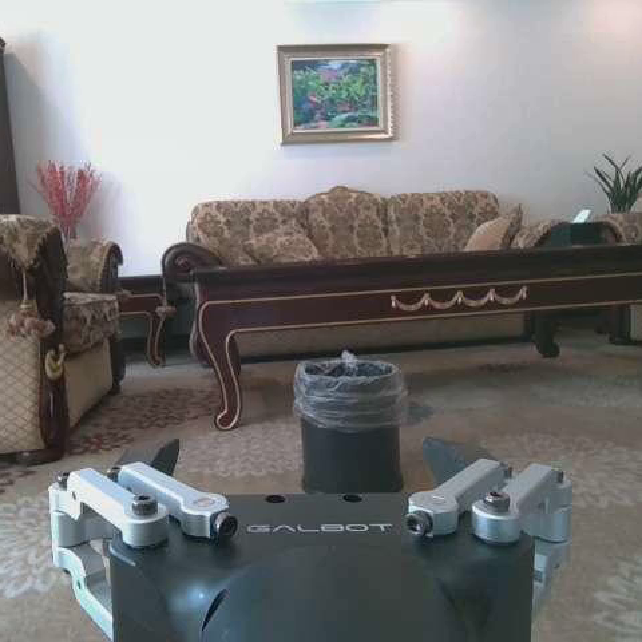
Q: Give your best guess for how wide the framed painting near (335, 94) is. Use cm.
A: 77.8cm
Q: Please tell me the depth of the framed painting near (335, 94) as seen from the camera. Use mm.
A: 3585mm
